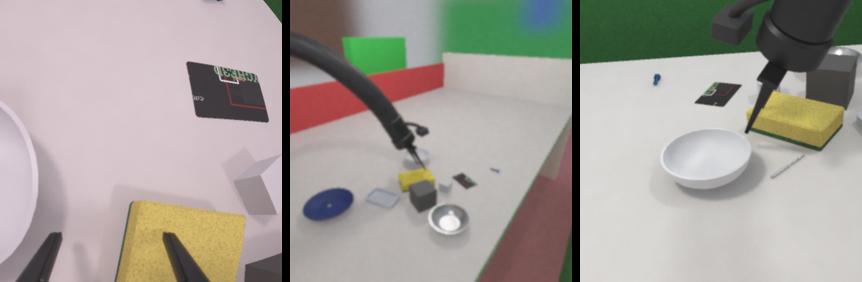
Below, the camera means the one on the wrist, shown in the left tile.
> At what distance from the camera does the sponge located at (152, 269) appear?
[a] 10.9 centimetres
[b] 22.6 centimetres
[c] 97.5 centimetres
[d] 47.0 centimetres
[a] 10.9 centimetres
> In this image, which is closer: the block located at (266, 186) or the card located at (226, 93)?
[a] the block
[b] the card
[a] the block
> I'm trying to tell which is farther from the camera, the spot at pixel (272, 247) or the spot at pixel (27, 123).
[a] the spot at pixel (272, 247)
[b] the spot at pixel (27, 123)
[a] the spot at pixel (272, 247)
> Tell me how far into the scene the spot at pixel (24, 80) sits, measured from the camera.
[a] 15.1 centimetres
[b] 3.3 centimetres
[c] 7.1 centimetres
[a] 15.1 centimetres
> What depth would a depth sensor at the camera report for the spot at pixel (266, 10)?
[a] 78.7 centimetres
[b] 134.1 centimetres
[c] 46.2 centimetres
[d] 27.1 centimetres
[d] 27.1 centimetres
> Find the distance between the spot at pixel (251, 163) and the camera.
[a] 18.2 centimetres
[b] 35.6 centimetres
[a] 18.2 centimetres
